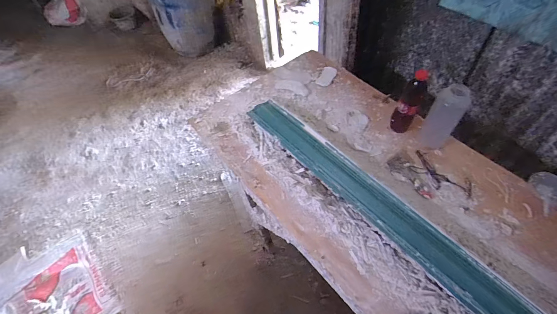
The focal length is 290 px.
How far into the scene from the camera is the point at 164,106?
228.8 centimetres

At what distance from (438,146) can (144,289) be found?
1.505 meters

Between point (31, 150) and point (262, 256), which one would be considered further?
point (31, 150)

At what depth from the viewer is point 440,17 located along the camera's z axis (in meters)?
1.173

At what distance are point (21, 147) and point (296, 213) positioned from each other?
2.447 meters

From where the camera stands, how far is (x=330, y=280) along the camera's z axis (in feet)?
2.367

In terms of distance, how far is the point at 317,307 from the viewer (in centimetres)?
135.6

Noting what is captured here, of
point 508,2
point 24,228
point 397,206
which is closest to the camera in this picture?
point 397,206

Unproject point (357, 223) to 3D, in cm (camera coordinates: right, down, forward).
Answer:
(21.2, 17.9, 75.8)

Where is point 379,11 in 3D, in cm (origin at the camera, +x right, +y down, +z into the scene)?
(53.4, -76.7, 149.1)

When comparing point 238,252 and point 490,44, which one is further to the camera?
point 238,252

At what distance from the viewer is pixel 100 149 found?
2.097 meters

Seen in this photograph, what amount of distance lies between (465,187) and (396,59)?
0.885 meters

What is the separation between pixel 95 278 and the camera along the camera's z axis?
61.43 inches

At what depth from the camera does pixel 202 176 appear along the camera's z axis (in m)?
1.901

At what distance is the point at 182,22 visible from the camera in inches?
90.15

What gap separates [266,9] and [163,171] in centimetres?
133.8

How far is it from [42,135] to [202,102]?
49.03 inches

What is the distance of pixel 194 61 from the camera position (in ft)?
8.378

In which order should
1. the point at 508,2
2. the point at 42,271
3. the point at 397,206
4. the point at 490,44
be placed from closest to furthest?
1. the point at 397,206
2. the point at 508,2
3. the point at 490,44
4. the point at 42,271

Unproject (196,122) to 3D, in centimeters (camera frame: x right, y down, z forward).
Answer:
(-28.4, -12.0, 101.0)

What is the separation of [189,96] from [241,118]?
1.504 meters

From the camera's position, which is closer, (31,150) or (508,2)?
(508,2)
